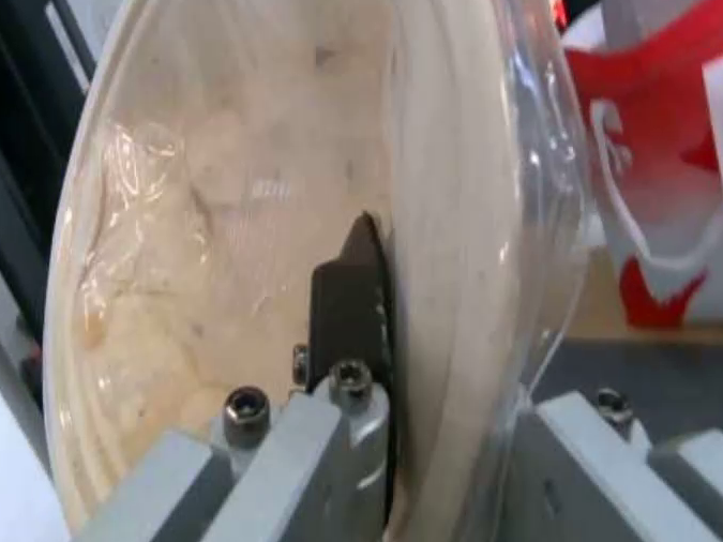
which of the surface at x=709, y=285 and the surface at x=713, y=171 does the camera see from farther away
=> the surface at x=709, y=285
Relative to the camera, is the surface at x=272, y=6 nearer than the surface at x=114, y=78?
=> yep
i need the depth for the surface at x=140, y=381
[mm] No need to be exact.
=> 182 millimeters
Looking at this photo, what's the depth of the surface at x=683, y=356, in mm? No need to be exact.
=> 584 millimeters
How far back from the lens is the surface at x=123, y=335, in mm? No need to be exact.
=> 188 millimeters
